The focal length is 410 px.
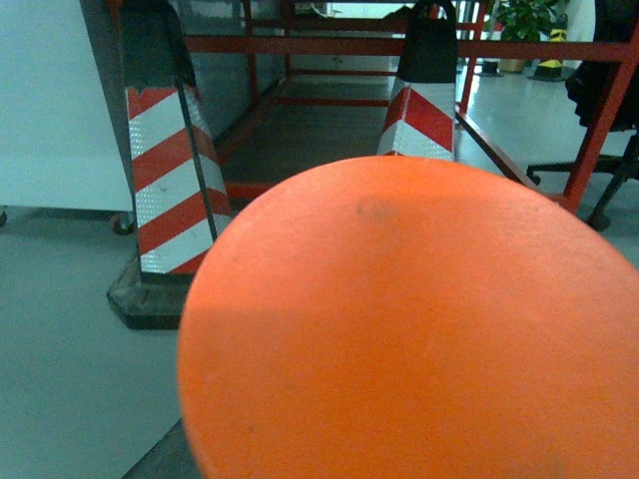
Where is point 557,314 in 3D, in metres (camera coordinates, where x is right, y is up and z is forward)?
(0.044, -0.013, 0.076)

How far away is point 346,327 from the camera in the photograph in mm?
76

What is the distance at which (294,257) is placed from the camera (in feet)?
0.293

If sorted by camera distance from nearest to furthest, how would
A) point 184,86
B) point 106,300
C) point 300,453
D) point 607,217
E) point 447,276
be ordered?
point 300,453, point 447,276, point 184,86, point 106,300, point 607,217

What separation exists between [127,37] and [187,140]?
0.202 m

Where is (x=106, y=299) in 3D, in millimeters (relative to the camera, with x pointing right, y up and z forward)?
(-561, -129, 1021)

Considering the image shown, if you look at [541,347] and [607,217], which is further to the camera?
[607,217]

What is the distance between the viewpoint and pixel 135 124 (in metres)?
0.786

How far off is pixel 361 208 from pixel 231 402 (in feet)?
0.179

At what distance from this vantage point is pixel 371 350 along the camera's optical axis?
72mm

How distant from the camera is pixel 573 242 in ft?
0.292

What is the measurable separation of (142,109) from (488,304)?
84.7 centimetres

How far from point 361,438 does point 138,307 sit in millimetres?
951

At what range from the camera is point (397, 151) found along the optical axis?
0.858 m

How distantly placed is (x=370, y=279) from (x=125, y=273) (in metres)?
1.055

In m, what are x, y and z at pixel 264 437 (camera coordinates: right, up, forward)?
(-0.010, -0.030, 0.065)

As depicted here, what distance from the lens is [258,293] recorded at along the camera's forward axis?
0.273 feet

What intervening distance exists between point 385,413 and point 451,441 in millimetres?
11

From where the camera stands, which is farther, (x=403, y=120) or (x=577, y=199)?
(x=577, y=199)

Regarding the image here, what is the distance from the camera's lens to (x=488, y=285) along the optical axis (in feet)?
0.265

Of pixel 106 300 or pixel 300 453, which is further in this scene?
pixel 106 300

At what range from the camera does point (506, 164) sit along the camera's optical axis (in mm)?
1507

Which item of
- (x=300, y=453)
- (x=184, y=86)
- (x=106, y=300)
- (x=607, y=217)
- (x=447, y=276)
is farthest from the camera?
(x=607, y=217)
